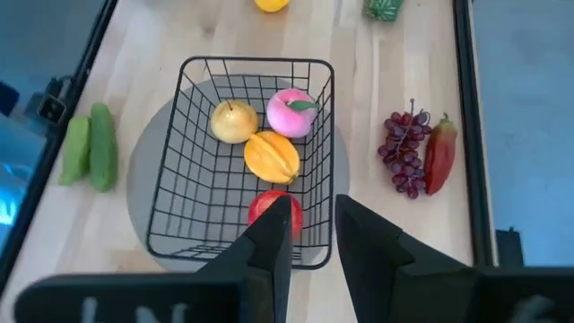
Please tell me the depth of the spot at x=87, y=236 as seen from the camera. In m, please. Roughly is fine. 0.48
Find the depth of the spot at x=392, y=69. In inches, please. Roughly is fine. 22
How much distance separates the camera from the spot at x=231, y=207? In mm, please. 480
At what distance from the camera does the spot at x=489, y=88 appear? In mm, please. 1444
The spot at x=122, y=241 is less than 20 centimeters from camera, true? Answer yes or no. No.
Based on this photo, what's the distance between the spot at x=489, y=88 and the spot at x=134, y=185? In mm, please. 1643
